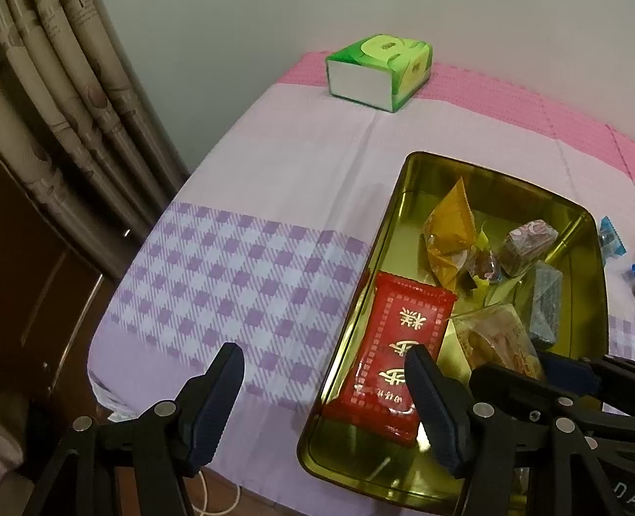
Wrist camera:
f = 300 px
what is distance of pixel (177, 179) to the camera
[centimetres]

91.8 centimetres.

